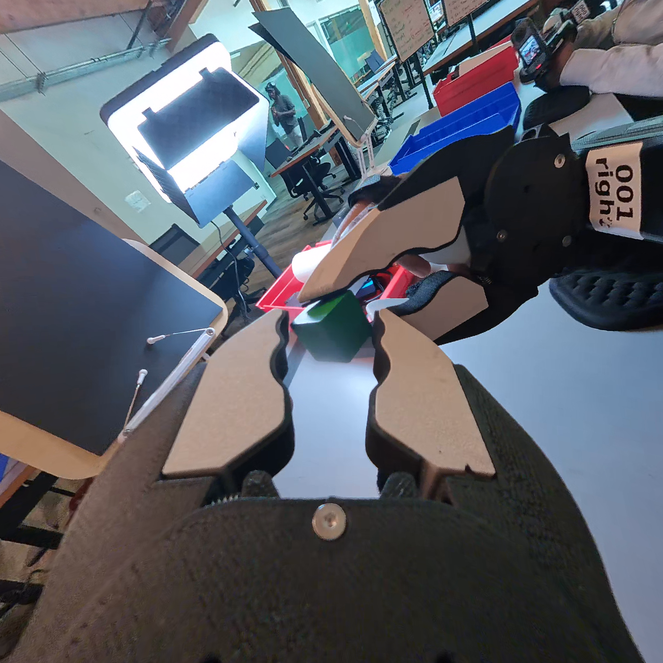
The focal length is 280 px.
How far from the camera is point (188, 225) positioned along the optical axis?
15.647ft

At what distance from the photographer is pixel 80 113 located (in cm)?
375.7

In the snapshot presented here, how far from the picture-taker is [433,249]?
0.448 ft

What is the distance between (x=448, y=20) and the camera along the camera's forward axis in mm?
1688

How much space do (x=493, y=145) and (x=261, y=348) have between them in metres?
0.137

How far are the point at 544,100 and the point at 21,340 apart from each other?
3.914 feet

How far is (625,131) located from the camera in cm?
11.6

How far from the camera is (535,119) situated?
0.684 meters

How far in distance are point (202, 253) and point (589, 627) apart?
91.63 inches

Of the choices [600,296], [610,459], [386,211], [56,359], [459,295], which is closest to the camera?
[386,211]

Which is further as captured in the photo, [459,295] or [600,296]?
[600,296]

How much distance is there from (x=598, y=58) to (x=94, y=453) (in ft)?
3.975

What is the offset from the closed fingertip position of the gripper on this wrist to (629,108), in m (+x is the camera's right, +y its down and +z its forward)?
(0.641, -0.469, 0.454)

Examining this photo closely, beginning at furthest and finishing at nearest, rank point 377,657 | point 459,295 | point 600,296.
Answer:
point 600,296 > point 459,295 > point 377,657

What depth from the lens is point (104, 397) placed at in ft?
1.333

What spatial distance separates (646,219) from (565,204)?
3.5cm

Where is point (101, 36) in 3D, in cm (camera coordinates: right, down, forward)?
(-318.6, -408.0, 385.1)

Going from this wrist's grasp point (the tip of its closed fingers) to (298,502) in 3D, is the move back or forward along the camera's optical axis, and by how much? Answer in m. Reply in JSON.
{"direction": "back", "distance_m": 0.092}

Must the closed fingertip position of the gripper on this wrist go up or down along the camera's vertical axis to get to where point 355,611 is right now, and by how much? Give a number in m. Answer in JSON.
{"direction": "down", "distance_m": 0.050}

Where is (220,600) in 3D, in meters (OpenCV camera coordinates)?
(-0.016, 0.040, 0.041)

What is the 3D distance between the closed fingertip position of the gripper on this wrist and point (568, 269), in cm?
24.9

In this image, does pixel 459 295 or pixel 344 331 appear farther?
pixel 459 295

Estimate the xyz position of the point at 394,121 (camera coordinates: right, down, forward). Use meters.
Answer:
(1.095, -3.637, 4.807)

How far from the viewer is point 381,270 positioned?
5.19 inches

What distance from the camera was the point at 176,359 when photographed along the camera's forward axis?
0.466 metres

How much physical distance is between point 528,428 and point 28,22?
5554mm

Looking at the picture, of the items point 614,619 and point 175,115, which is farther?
point 175,115
